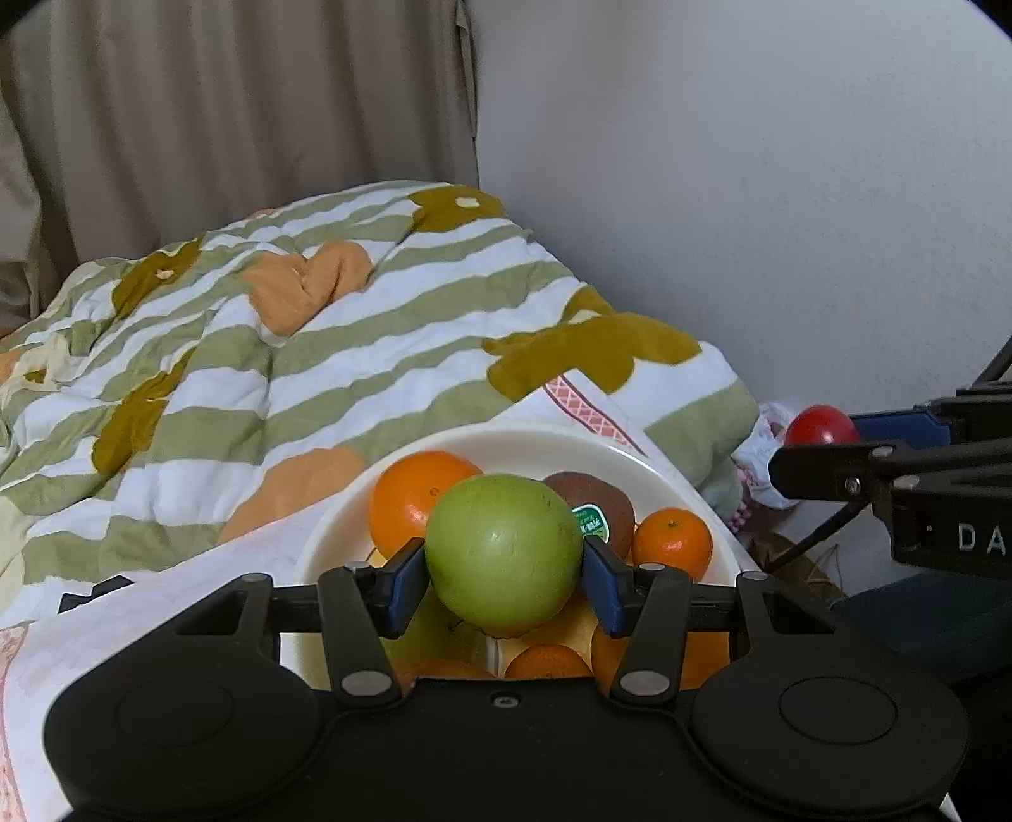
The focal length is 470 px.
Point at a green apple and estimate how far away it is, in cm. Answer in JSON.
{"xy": [504, 543], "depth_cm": 12.5}
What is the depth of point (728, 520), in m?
0.596
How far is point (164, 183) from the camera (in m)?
0.810
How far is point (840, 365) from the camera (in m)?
0.526
